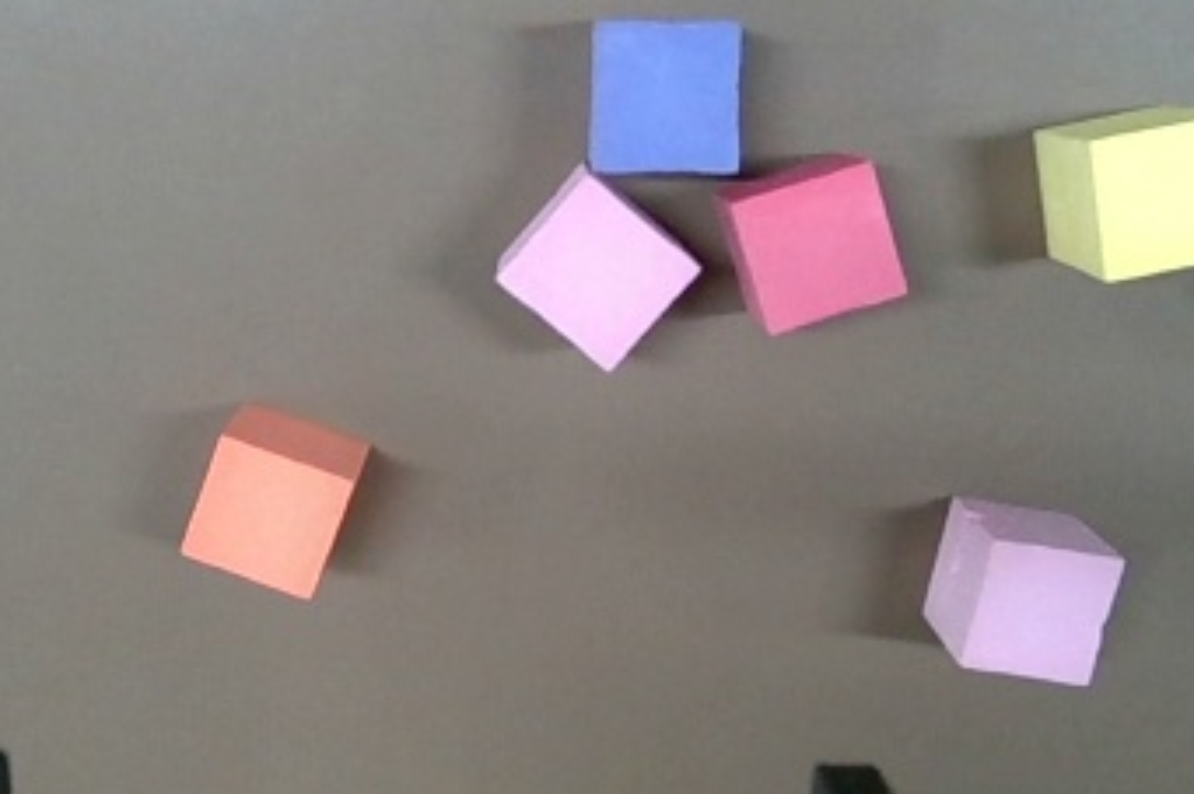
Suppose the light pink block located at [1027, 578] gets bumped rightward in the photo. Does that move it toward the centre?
no
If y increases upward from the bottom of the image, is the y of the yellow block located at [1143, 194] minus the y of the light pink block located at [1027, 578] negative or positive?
positive
